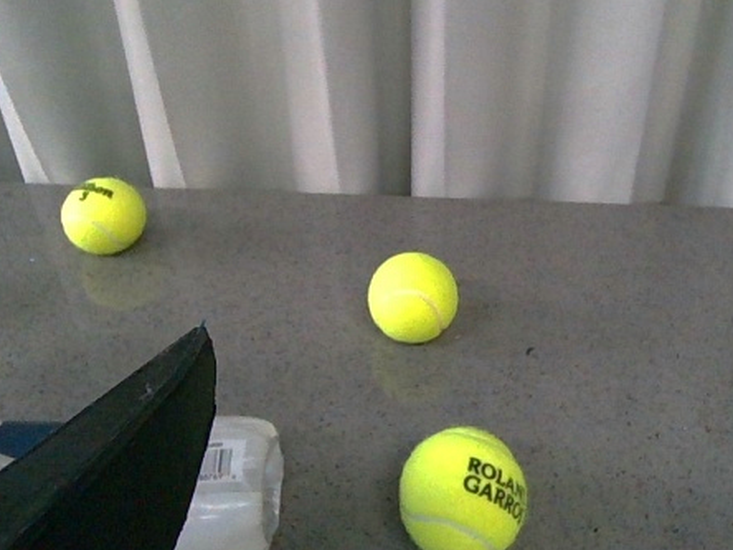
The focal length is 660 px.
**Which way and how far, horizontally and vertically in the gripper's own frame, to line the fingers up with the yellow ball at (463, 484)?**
right 1.0 cm and down 21.6 cm

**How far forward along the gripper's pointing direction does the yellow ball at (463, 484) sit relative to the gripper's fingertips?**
13.7 cm

